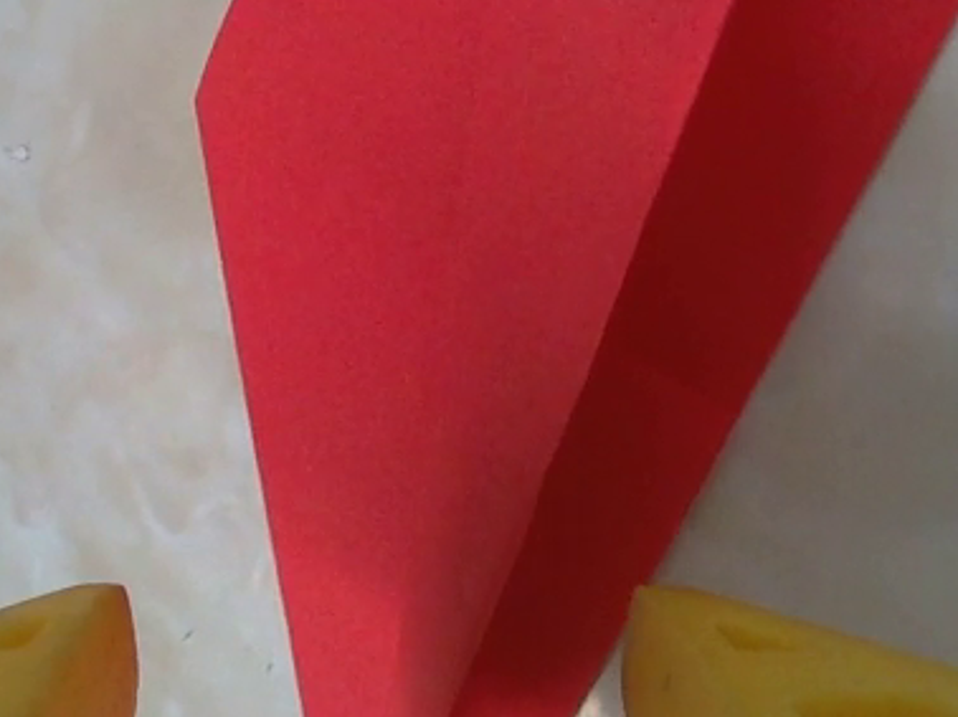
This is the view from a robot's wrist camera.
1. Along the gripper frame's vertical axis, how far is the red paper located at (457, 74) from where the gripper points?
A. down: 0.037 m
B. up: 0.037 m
B
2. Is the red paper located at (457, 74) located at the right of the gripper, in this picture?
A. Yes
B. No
A
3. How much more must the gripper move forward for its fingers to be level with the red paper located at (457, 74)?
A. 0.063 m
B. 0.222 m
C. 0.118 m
A
